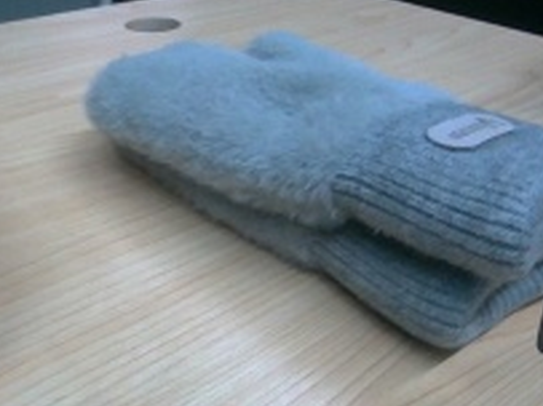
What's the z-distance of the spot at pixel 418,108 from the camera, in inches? About 8.2 inches.
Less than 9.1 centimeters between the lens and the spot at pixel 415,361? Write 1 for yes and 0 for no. 0
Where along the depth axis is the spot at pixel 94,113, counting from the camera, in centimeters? Approximately 26.1 centimeters.
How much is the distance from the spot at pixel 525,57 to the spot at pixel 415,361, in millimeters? About 356 millimeters apart.
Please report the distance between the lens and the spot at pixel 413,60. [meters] I'd say 0.454 meters.
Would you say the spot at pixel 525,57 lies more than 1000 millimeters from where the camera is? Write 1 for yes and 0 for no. 0
